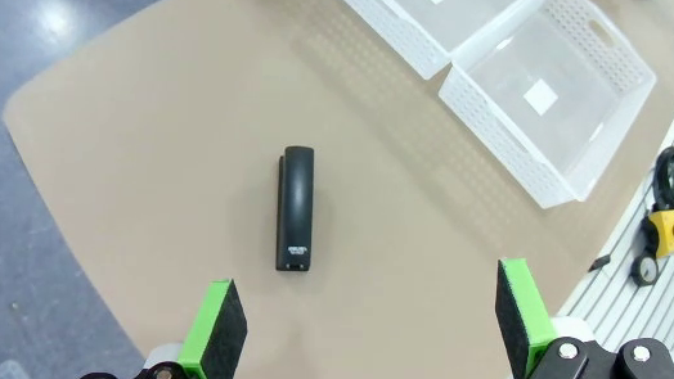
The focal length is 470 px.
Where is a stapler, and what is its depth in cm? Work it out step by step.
Pixel: (293, 210)
Edges: (293, 270), (296, 146)
Size in pixels = sqrt((296 - 293)^2 + (270 - 146)^2) = 124 px
Physical size: about 11.5 cm
Depth = focal length * physical size / size in pixels = 470 * 11.5 / 124 = 43.6 cm
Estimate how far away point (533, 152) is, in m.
0.46
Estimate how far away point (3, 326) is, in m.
1.10
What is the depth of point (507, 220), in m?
0.51
